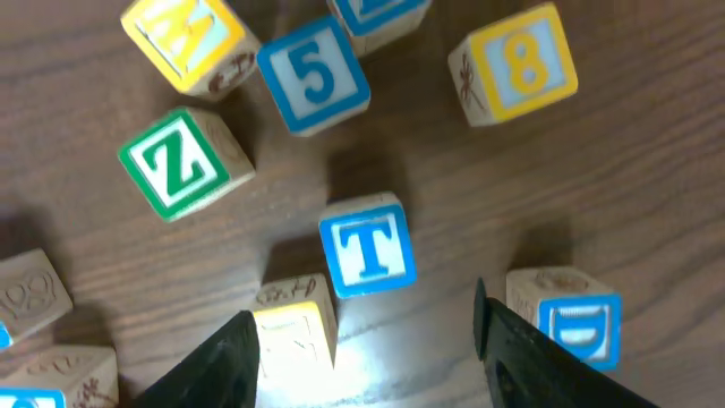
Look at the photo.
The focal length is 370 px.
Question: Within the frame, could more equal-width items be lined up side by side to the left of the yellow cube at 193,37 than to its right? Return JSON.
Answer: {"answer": "no"}

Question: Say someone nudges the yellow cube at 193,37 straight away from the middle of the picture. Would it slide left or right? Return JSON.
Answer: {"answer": "left"}

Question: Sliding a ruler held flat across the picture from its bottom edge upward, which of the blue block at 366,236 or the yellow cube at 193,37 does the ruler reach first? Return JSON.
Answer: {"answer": "the blue block"}

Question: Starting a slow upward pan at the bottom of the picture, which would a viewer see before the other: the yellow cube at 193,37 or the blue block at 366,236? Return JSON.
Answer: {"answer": "the blue block"}

